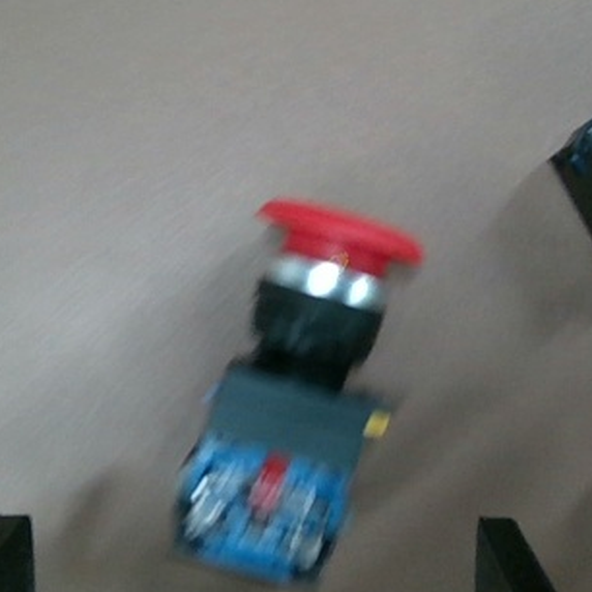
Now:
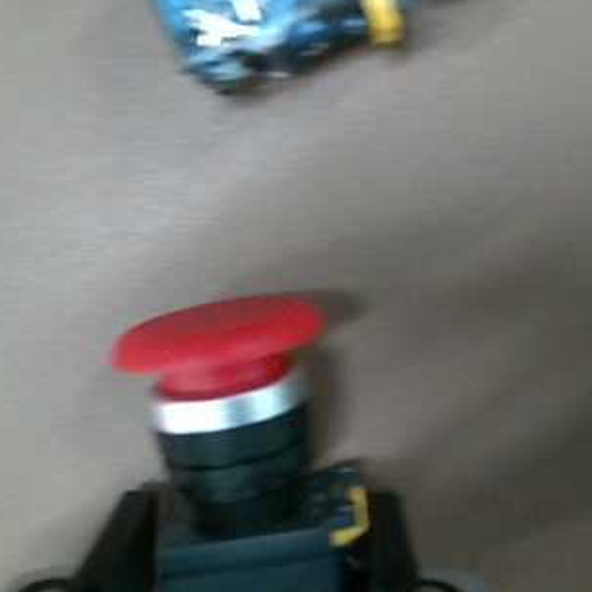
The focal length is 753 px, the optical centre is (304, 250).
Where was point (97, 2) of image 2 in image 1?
[503, 201]
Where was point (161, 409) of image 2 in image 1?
moved
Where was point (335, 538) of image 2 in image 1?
moved
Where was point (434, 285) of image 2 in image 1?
out of view
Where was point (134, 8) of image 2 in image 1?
[533, 203]
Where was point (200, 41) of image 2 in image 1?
out of view
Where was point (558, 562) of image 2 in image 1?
out of view
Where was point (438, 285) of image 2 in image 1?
out of view
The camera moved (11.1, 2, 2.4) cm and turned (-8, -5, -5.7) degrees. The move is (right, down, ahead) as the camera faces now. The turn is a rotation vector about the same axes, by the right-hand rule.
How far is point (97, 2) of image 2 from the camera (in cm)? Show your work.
Match in image 1: (503, 201)
Lens distortion: small
Without the rotation = (503, 201) rotated by (8, 5, 5.7) degrees = (589, 115)
Shift in x = 589 - 97 = 492 px
Pixels from centre = 589 - 304 = 285 px
Depth = (focal length * move right - pixels from centre * move ahead) / shift = (753 * 11.1 - 285 * 2.4) / 492 = (8358.3 - 684) / 492 = 7674.3 / 492 = 15.6 cm
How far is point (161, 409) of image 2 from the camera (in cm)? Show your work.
Match in image 1: it moved, so can't triangulate
Depth by eye ~ 13.3 cm
